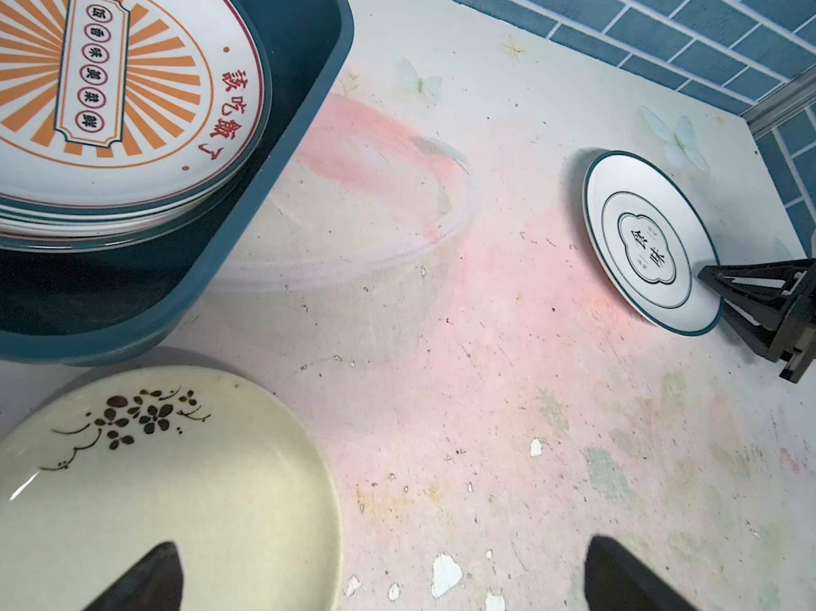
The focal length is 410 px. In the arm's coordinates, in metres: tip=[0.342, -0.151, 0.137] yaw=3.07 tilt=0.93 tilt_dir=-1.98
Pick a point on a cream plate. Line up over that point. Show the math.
Cream plate: at (128, 491)
Going straight down, the gripper lands at: (270, 529)
Error right in the picture ≈ -0.063 m
Error up in the picture ≈ 0.017 m
Picture right, in the arm's axes = (cos(yaw), sin(yaw)) = (cos(3.07), sin(3.07)) = (-0.997, 0.072)
Picture up, in the arm's axes = (-sin(yaw), cos(yaw)) = (-0.072, -0.997)
Move = error right × picture right + error up × picture up = -0.063 × (-0.997, 0.072) + 0.017 × (-0.072, -0.997) = (0.062, -0.021) m
New position = tip + move = (0.342, -0.151) + (0.062, -0.021) = (0.404, -0.172) m
Length of the move = √(0.062² + (-0.021)²) = 0.065 m
Lined up before the move (within 0.02 m)? 0.065 ≥ 0.02, so no
